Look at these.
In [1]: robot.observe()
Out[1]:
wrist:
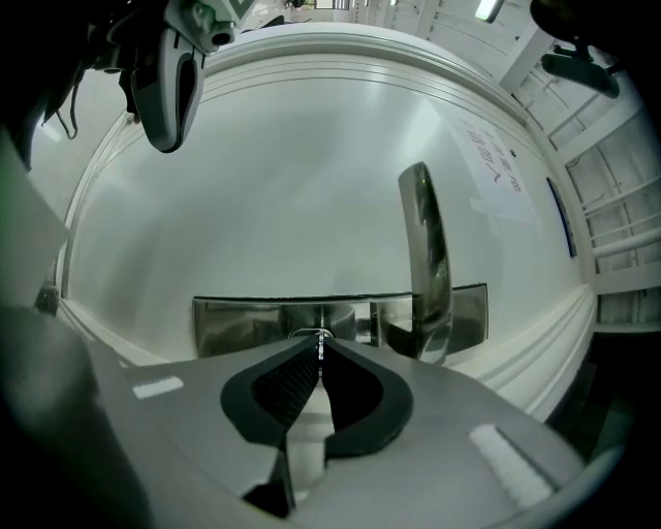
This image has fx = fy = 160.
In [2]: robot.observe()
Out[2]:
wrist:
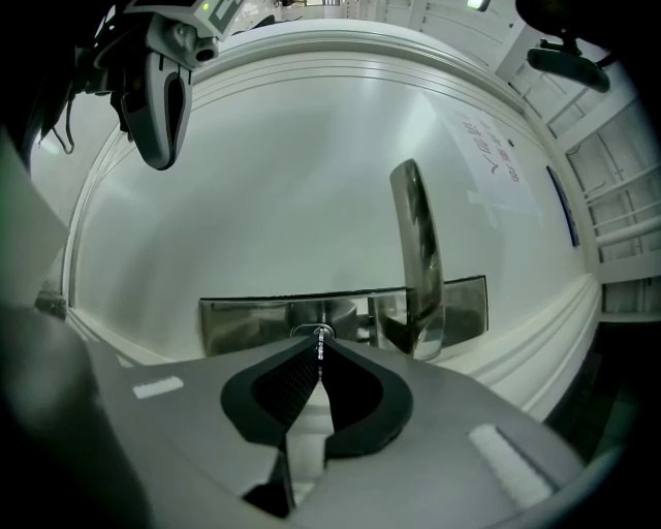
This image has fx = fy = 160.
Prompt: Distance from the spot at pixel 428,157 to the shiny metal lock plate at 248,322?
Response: around 303 mm

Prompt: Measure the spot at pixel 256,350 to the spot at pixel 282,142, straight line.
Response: around 239 mm

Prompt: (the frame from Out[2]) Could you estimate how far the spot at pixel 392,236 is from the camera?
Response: around 159 mm

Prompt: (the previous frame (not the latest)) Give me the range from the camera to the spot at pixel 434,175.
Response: around 173 mm

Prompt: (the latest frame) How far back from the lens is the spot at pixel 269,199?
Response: around 166 mm

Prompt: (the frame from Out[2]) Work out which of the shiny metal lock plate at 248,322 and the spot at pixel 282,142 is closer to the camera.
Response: the shiny metal lock plate at 248,322

